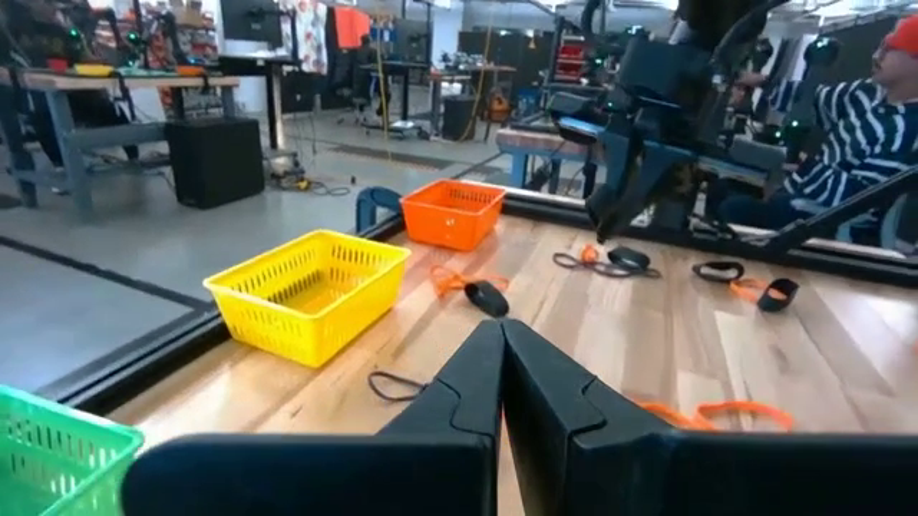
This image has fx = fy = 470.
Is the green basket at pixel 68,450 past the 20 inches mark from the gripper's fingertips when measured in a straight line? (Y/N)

N

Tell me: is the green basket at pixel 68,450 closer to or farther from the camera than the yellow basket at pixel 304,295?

closer

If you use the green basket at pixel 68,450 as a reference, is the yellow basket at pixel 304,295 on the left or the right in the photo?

right

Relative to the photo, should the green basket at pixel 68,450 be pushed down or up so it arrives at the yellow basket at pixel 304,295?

up

